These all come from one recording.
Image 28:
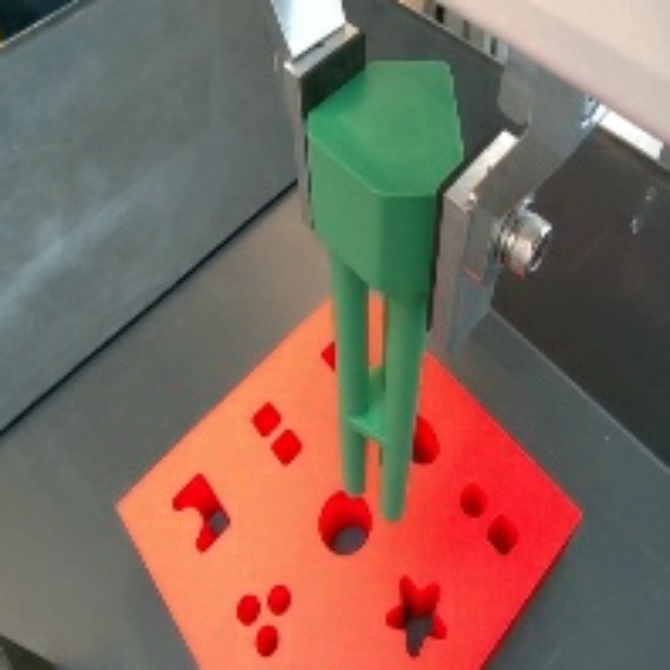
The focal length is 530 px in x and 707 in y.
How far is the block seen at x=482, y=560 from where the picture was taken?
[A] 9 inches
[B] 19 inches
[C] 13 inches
[C]
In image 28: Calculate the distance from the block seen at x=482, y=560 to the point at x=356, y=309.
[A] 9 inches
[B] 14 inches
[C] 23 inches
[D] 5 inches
[A]
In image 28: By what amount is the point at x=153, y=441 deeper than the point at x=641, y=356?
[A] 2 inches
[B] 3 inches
[B]
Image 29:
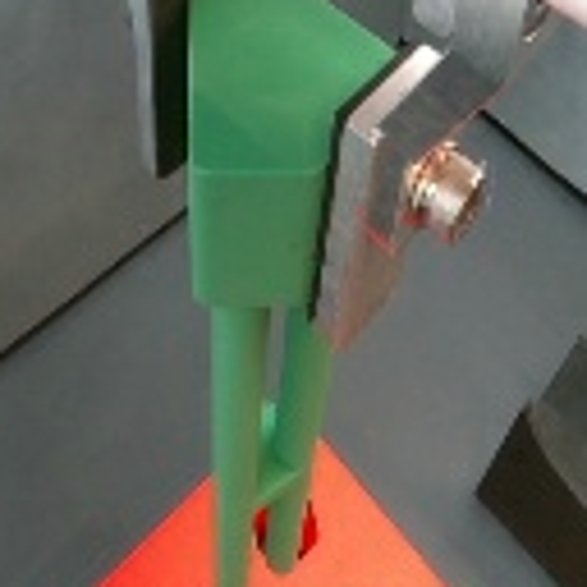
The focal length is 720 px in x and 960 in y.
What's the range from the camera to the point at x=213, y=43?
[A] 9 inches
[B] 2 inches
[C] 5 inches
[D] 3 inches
[C]
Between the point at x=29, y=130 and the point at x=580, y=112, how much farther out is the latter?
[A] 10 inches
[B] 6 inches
[B]
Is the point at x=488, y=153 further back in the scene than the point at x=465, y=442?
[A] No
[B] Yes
[B]
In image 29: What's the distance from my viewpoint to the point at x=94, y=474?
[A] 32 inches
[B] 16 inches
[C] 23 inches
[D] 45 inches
[B]
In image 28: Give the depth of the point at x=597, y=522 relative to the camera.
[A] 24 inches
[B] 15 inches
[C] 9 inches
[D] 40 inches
[B]
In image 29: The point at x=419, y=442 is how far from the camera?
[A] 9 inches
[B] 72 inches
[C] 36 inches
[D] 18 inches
[D]
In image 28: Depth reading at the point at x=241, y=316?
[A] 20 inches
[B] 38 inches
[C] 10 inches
[A]
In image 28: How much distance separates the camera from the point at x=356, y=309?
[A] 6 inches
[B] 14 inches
[A]
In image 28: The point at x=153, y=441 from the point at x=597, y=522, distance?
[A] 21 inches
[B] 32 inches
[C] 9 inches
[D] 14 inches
[D]
